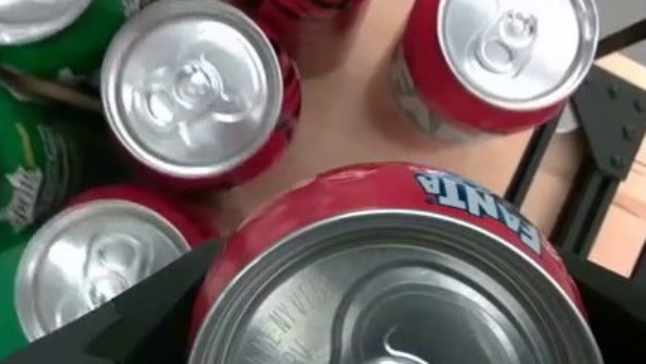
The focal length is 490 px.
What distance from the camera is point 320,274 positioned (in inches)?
2.75

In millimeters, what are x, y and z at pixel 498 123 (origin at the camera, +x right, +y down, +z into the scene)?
(60, -20, 163)

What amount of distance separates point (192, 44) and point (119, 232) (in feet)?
0.201

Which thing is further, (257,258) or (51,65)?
(51,65)

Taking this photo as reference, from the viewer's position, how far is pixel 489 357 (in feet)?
0.227

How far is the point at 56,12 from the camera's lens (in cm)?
14.8

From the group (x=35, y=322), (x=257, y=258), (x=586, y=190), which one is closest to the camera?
(x=257, y=258)

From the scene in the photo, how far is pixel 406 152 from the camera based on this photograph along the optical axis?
29.2cm

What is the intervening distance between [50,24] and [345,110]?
170 millimetres

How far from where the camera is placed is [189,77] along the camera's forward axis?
14.9cm

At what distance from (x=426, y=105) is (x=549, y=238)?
0.657 feet

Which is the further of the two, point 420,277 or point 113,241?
point 113,241

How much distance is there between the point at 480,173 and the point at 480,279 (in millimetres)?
239

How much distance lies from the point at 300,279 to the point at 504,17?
0.400ft

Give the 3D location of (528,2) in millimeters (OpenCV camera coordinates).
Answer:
(66, -58, 153)

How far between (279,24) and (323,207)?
0.123 meters

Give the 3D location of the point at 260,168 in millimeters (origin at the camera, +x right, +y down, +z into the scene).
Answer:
(-21, -4, 161)

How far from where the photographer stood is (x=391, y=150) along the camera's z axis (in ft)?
0.956

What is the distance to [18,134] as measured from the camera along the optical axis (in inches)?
6.12

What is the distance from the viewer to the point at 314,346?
7.0cm

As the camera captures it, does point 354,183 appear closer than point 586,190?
Yes

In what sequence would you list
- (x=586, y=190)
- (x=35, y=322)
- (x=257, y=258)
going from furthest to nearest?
(x=586, y=190) → (x=35, y=322) → (x=257, y=258)

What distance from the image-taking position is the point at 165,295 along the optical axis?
0.077 meters
